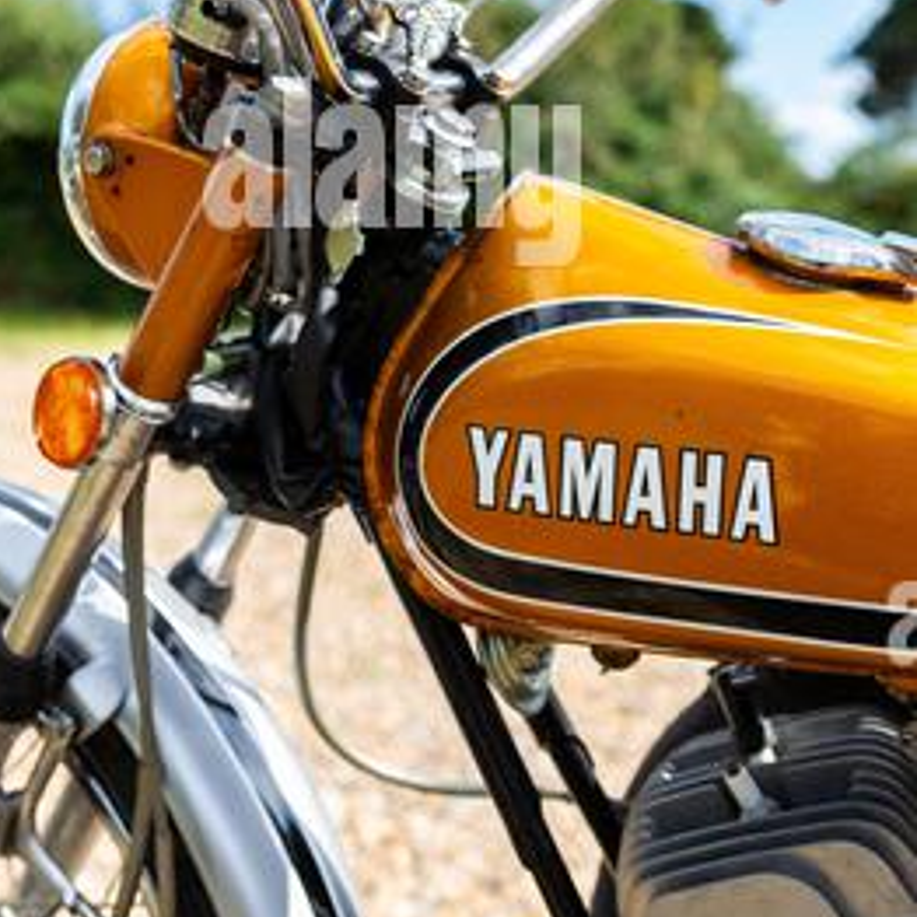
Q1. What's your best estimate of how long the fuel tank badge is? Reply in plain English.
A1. The maximum extent of the fuel tank badge is roughly 0.2 m.

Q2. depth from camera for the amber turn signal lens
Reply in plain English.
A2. From the look of it, the amber turn signal lens is 1.5 m from the camera.

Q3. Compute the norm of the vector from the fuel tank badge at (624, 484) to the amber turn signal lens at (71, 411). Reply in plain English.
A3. The actual distance between the fuel tank badge at (624, 484) and the amber turn signal lens at (71, 411) is close to 0.3 m.

